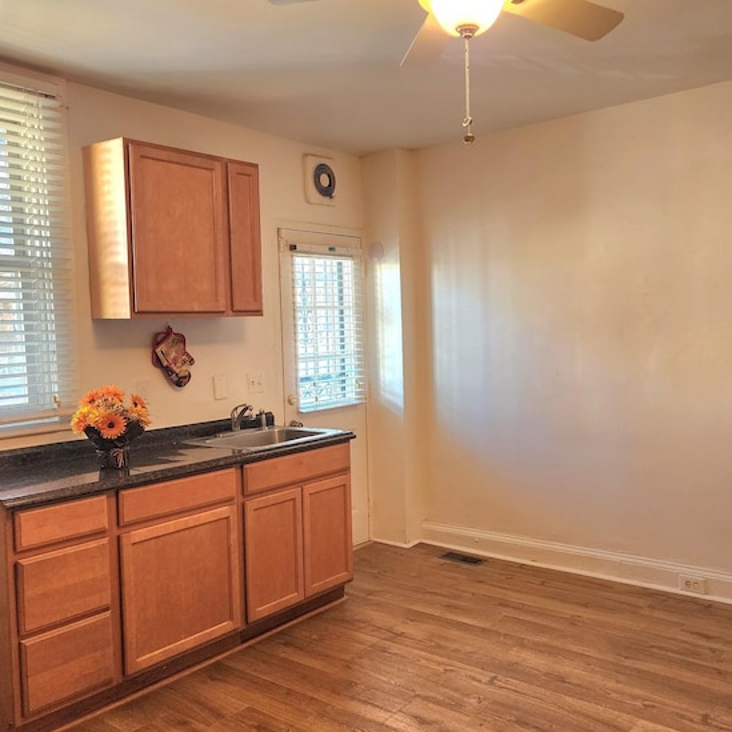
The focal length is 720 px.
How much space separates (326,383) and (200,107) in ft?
5.64

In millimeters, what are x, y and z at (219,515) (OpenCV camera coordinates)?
(-617, 630, 3049)

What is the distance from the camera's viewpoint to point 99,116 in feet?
10.8

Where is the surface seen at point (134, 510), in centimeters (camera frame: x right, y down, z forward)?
(-87, 54, 272)

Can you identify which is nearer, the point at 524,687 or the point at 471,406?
the point at 524,687

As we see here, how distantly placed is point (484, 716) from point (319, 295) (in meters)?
2.61

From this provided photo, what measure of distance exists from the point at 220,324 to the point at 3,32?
1.62 metres

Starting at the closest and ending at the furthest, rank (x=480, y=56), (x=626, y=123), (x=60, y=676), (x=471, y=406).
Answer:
(x=60, y=676), (x=480, y=56), (x=626, y=123), (x=471, y=406)

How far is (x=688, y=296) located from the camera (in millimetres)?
3582

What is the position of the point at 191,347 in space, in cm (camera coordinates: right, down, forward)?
(-88, -9, 367)

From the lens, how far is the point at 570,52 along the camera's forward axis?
2.98 metres

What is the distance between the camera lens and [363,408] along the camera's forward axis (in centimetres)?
473

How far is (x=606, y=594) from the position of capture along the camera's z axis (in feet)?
12.1

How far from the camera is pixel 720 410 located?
352 centimetres

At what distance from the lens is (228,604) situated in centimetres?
308

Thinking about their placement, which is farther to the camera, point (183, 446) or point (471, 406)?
point (471, 406)

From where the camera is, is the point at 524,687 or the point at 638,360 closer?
the point at 524,687

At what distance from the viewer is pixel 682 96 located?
355 cm

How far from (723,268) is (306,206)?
7.61 ft

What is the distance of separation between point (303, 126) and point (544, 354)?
1.85 m

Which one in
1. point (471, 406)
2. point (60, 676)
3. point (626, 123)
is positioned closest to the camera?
point (60, 676)

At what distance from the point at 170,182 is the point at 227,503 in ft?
4.66

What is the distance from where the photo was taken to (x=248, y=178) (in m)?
3.54
